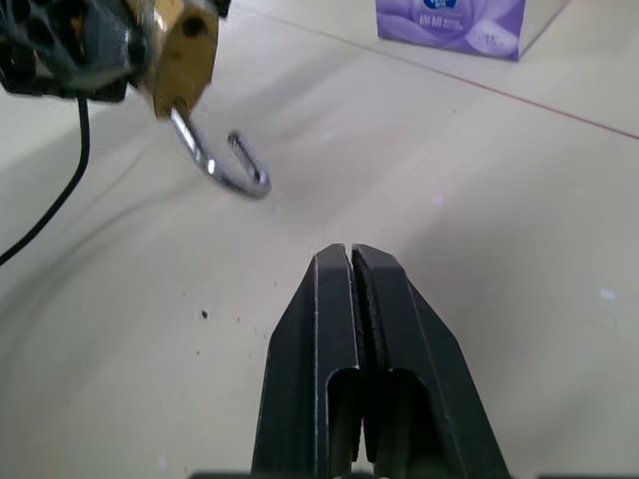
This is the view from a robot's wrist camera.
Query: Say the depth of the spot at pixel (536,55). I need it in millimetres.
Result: Approximately 261mm.
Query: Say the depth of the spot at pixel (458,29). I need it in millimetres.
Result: Approximately 279mm.
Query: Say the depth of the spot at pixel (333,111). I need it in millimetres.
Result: Approximately 283mm.
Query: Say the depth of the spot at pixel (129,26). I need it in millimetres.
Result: Approximately 124mm.
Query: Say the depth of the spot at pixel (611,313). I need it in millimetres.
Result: Approximately 154mm.
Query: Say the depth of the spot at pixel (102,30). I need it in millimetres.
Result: Approximately 124mm.
